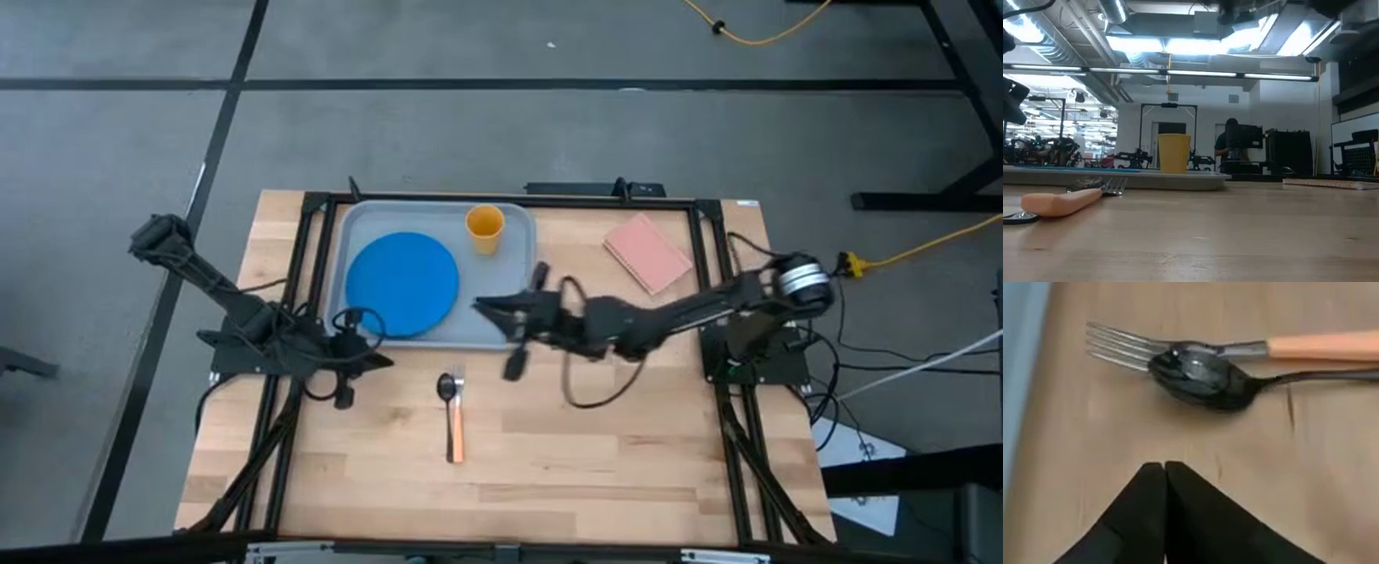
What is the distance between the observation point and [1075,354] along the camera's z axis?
0.261 m

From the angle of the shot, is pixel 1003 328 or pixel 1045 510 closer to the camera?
pixel 1045 510

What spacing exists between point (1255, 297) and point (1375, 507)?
0.150m

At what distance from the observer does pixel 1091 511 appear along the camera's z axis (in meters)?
0.206

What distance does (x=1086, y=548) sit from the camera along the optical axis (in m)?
0.066

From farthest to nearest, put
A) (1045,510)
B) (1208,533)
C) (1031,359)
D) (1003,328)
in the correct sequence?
1. (1003,328)
2. (1031,359)
3. (1045,510)
4. (1208,533)

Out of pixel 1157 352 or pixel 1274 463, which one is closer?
pixel 1274 463

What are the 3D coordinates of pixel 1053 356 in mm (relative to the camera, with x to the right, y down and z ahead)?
(-77, -37, 258)

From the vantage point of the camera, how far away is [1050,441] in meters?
0.224

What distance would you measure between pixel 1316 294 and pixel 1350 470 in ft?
0.440

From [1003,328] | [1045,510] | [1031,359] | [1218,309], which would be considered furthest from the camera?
[1218,309]

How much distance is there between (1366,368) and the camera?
28.2 centimetres

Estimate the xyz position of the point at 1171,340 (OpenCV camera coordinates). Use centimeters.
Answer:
(-1.2, -4.9, 27.8)

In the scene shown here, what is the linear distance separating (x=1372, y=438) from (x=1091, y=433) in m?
0.140

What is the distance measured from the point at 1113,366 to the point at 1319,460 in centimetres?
11.6

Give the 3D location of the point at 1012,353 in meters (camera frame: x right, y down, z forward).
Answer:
(-0.093, -0.036, 0.237)

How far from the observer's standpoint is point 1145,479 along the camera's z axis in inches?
3.79

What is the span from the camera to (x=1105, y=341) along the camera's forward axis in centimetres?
27.0

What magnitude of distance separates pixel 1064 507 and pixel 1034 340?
89mm

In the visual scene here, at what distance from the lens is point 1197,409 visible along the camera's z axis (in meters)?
0.249

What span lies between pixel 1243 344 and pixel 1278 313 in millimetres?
45

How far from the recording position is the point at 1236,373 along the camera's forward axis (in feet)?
0.809
